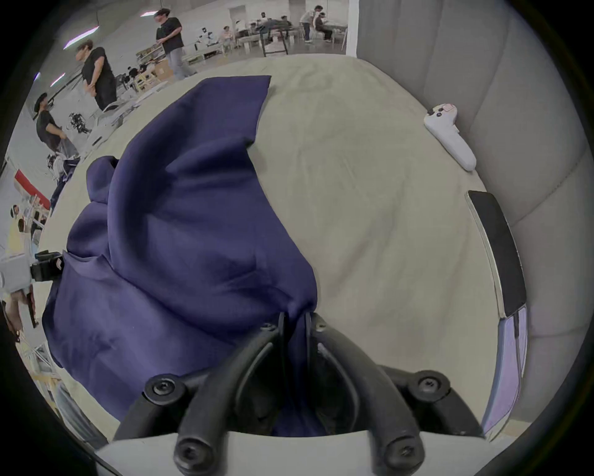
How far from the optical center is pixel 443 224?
12.7cm

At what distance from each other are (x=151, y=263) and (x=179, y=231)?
1.65 inches

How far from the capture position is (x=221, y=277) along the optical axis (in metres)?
0.12

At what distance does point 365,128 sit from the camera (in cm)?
18.1

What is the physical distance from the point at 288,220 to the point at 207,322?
0.10 m

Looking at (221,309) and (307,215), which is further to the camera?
(307,215)

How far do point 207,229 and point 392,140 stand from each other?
224 millimetres

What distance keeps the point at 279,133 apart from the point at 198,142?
0.333 ft

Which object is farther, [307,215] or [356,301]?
[307,215]

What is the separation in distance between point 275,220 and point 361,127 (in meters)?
0.16

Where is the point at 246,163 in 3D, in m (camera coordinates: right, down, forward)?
(-0.050, -0.074, 0.159)

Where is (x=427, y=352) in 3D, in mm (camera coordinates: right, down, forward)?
(97, 84, 89)

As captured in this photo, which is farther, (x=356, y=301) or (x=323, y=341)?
(x=356, y=301)

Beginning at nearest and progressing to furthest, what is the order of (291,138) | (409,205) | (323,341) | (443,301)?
1. (323,341)
2. (443,301)
3. (409,205)
4. (291,138)

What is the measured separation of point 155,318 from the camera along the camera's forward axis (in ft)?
0.34

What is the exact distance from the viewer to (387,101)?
0.729 feet

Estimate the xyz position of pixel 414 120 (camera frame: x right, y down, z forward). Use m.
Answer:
(0.189, -0.191, 0.199)

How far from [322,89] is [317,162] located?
0.674 ft

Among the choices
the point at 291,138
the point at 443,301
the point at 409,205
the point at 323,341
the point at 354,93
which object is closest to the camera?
the point at 323,341

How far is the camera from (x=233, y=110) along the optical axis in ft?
0.66

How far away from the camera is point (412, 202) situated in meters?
0.14

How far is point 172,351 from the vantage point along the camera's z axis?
3.63 inches

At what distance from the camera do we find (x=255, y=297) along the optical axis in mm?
112
